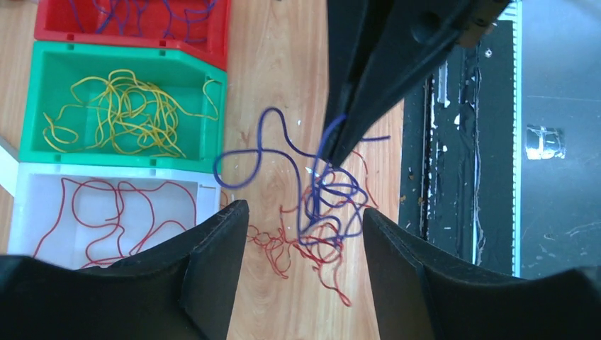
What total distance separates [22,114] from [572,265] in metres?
0.72

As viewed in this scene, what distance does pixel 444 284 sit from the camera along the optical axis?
6.0cm

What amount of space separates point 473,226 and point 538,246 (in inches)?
3.68

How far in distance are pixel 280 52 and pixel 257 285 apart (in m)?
0.30

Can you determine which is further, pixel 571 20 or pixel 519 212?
pixel 571 20

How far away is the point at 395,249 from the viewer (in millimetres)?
92

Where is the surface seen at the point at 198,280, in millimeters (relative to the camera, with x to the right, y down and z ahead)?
(-29, 29, 82)

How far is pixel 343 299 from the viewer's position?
1.241 feet

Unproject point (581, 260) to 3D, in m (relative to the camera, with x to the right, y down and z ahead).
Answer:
(0.369, 0.117, 0.405)

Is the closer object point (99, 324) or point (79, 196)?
point (99, 324)

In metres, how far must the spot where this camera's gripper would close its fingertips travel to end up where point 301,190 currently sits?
0.24

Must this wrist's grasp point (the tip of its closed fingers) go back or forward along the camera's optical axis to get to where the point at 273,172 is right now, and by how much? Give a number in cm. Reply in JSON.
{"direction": "forward", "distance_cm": 23.6}

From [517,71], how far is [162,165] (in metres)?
0.47

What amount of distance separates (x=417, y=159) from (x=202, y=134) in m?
0.27

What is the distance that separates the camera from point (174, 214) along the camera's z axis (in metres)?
0.36

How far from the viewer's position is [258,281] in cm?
37.2

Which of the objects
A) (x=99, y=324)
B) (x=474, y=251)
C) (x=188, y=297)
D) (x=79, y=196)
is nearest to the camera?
(x=99, y=324)

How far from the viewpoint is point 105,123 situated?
0.36 meters

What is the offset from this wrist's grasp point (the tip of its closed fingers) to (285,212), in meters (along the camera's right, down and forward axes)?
(-0.025, 0.031, 0.233)

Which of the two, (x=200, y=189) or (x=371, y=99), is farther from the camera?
(x=200, y=189)

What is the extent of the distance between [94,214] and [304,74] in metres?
0.31

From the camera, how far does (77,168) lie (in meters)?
0.29

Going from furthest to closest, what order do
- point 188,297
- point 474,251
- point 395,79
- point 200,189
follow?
point 474,251
point 200,189
point 395,79
point 188,297

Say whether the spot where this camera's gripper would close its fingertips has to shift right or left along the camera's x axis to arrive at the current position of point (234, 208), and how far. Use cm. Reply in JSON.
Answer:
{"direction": "left", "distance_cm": 3.0}

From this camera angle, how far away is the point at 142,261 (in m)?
0.08

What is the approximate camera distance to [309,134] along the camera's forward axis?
0.39 m

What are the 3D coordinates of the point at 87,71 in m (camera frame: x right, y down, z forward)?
(-0.239, -0.111, 0.330)
